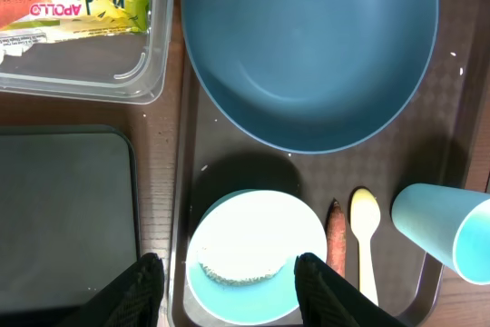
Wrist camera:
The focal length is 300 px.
the blue plate at pixel (310, 64) fingertip range - 0.225 metres
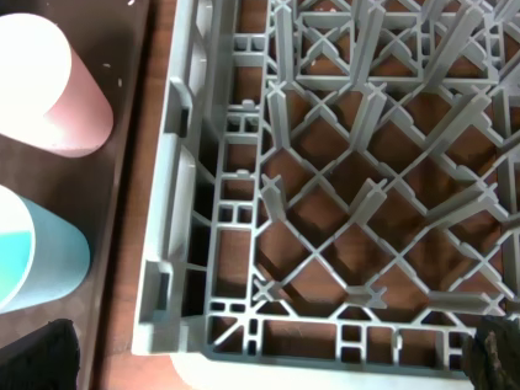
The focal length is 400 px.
the white-pink cup fingertip range - 0.251 metres
